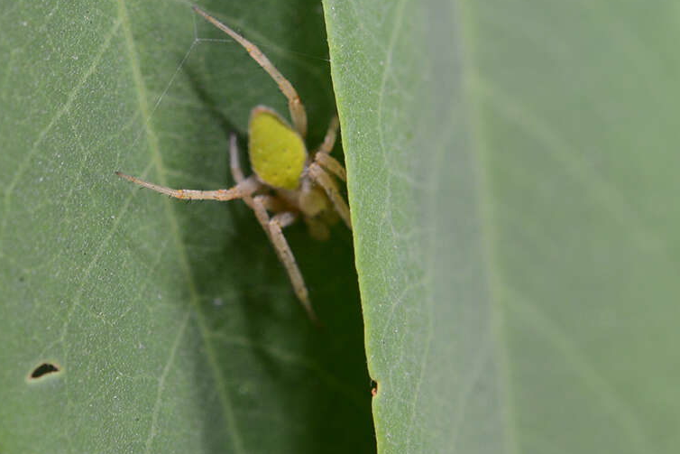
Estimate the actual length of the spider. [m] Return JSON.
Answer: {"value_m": 0.015}
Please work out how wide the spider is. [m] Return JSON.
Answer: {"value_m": 0.010}
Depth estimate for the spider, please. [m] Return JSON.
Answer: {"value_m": 0.057}
